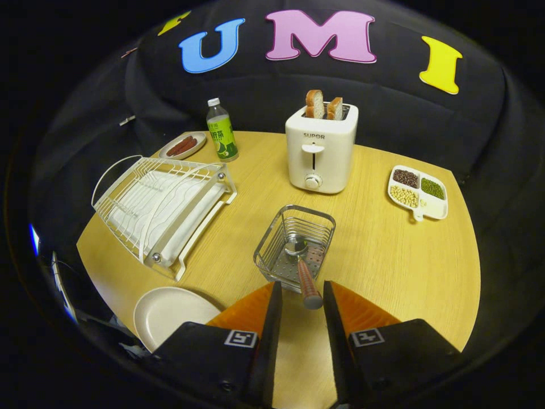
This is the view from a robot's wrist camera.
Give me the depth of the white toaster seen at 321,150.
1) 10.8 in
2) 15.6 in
1
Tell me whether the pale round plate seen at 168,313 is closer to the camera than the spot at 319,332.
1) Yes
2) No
2
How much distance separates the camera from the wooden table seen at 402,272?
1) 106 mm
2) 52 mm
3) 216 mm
3
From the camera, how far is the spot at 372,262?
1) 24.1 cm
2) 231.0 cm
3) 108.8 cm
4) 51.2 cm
1
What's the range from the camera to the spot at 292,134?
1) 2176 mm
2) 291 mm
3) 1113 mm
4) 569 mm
2
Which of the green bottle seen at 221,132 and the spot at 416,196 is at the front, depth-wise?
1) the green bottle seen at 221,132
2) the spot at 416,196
2
